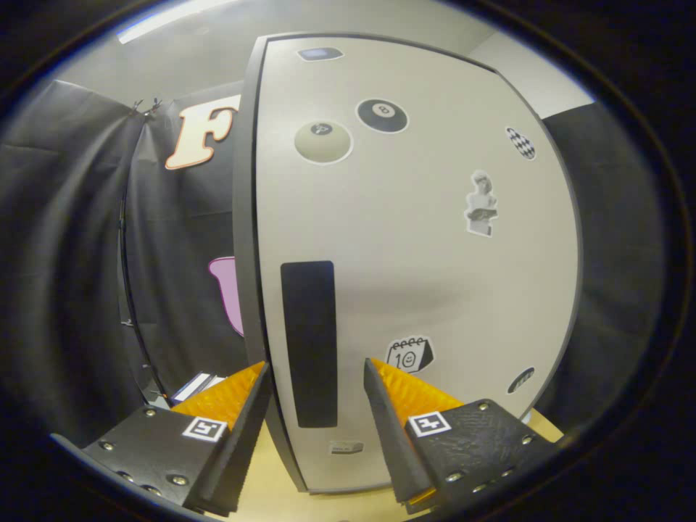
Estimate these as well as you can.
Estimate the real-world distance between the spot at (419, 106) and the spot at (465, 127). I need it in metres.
The distance is about 0.050 m.
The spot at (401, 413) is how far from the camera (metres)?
Roughly 0.076 m.
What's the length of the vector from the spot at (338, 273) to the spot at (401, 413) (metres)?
Roughly 0.111 m.
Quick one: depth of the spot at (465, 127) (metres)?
Depth: 0.173 m.
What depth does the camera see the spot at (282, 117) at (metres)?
0.157 m from the camera.
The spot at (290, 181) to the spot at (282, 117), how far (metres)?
Best guess: 0.071 m.
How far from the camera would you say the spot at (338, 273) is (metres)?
Estimated at 0.164 m.
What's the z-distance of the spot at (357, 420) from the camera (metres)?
Close to 0.175 m.
